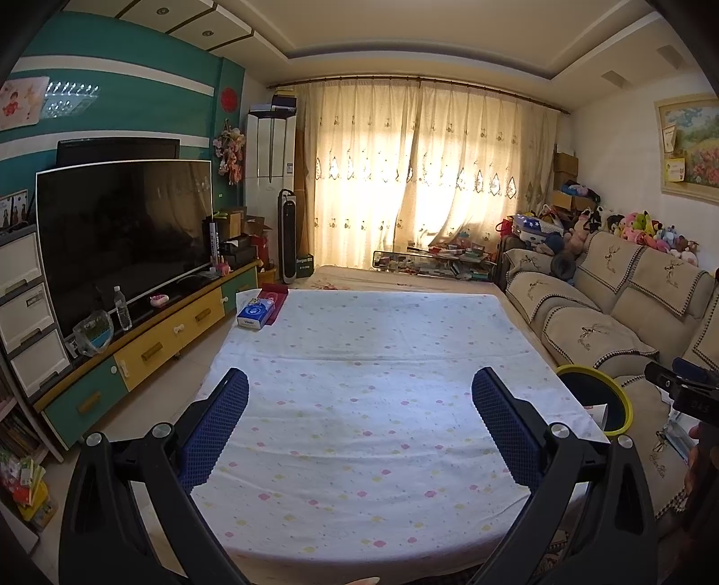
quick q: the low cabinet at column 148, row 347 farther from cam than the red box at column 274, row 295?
Yes
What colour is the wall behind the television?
teal green with white stripes
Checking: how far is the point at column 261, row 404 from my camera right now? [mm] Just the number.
337
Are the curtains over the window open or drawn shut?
drawn shut
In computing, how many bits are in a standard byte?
eight bits
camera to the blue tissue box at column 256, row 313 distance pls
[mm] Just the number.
528
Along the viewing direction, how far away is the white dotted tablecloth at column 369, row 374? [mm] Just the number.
416
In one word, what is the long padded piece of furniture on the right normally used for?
sitting
